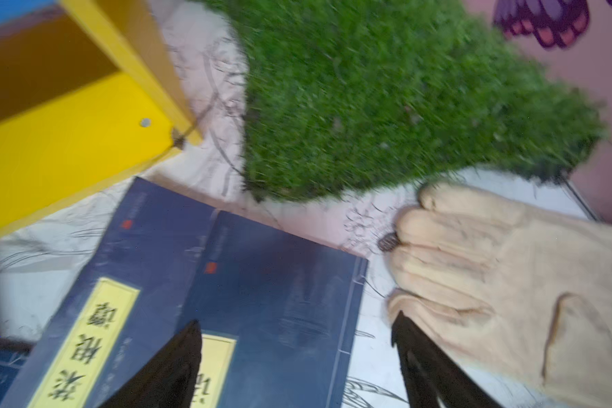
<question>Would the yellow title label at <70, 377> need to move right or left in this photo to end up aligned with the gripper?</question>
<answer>Right</answer>
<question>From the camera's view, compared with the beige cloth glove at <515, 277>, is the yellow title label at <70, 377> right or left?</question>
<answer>Left</answer>
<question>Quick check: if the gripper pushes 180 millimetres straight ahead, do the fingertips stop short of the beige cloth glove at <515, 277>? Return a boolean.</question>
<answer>False</answer>
